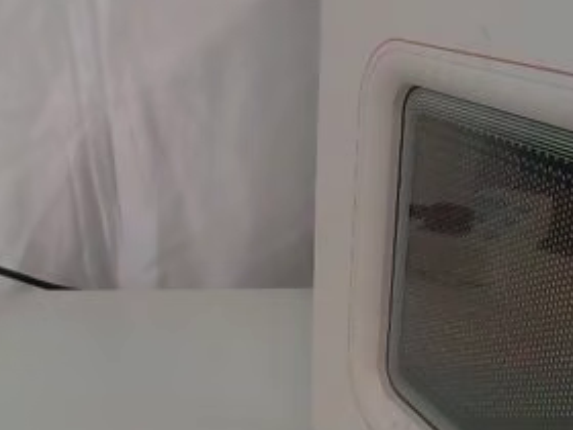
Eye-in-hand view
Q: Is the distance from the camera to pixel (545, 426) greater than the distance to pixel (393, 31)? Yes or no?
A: No.
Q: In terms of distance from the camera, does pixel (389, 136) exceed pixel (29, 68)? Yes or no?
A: No.
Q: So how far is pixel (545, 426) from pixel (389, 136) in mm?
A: 124mm.
